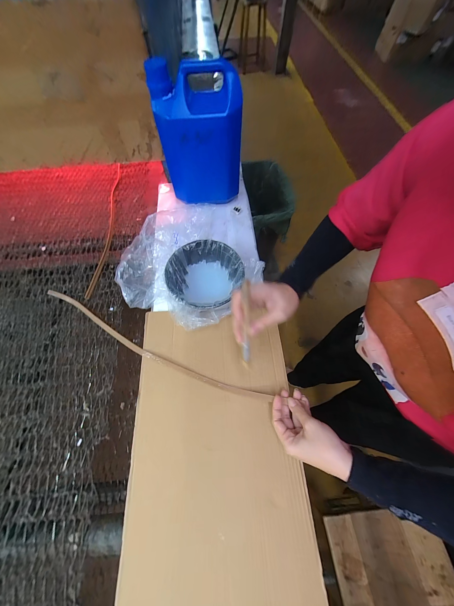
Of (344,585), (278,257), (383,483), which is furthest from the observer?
(278,257)

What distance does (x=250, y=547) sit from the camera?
30.6 centimetres

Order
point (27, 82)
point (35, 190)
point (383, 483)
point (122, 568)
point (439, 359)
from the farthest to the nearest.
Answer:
point (35, 190) → point (27, 82) → point (122, 568) → point (383, 483) → point (439, 359)

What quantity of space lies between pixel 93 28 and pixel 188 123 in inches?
8.12

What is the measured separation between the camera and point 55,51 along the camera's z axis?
1.250 ft

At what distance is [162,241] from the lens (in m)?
0.459

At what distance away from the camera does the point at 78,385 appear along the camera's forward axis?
0.428m

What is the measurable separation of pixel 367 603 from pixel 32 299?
1.062 meters

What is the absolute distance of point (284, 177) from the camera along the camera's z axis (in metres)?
1.032

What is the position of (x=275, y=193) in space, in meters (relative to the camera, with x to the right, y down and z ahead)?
(0.249, -0.560, 1.035)

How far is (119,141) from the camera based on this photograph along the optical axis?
525 millimetres

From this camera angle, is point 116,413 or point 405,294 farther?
point 116,413

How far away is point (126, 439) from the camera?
0.527 meters

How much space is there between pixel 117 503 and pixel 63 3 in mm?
967

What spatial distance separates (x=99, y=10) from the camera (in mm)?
344

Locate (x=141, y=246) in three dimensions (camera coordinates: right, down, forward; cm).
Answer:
(-20.2, -13.3, 47.9)

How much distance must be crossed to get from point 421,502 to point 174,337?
1.378 feet

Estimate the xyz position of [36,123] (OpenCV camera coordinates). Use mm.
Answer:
(-436, -409, 463)

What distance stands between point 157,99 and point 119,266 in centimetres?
33.2

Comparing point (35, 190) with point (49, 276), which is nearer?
point (49, 276)

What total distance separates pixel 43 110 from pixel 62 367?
570mm

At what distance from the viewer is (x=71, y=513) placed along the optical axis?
339 millimetres

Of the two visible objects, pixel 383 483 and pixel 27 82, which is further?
pixel 27 82
